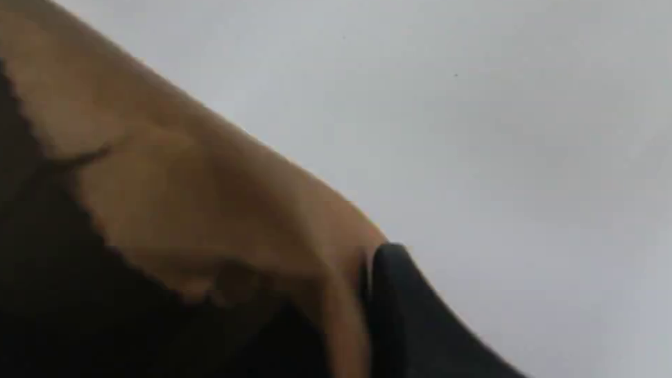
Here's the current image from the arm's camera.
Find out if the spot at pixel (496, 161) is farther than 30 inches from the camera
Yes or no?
no

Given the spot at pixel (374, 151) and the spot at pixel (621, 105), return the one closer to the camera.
the spot at pixel (621, 105)

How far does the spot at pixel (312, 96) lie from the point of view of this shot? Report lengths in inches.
18.0 inches

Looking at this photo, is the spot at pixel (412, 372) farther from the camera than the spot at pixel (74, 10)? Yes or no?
no

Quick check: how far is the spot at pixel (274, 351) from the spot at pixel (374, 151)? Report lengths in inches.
12.8 inches

